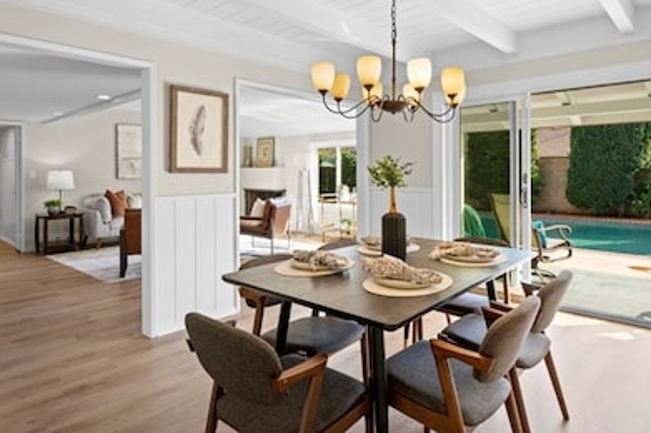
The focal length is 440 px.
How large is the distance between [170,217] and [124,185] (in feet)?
18.7

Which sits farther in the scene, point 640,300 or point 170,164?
point 640,300

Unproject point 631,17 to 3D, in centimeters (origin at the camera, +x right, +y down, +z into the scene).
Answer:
(222, -145, 307)

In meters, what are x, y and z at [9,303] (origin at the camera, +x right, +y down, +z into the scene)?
(-2.92, 0.79, 4.20)

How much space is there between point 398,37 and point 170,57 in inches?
77.1

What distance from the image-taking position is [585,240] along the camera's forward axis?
7790 millimetres

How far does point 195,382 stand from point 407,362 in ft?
4.69

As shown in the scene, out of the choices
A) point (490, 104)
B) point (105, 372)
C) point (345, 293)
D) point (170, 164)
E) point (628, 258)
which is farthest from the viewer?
point (628, 258)

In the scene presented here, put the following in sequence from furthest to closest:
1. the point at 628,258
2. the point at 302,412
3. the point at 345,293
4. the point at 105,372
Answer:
the point at 628,258, the point at 105,372, the point at 345,293, the point at 302,412

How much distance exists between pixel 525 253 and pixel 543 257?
251 centimetres

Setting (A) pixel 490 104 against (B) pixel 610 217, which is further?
(B) pixel 610 217

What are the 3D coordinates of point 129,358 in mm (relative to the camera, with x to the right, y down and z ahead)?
(-1266, 901, 2957)

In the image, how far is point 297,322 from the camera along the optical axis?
236cm

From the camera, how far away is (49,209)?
22.9 ft

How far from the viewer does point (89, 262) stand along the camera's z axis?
6122 mm

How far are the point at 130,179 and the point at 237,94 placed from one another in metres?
5.57

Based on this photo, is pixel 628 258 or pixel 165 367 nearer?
pixel 165 367

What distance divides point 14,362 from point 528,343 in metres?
3.03

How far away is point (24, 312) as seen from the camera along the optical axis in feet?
13.0

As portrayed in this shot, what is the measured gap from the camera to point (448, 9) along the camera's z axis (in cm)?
277

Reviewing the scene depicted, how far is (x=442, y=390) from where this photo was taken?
5.03ft

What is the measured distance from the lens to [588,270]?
5.44 metres

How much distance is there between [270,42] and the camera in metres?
3.83
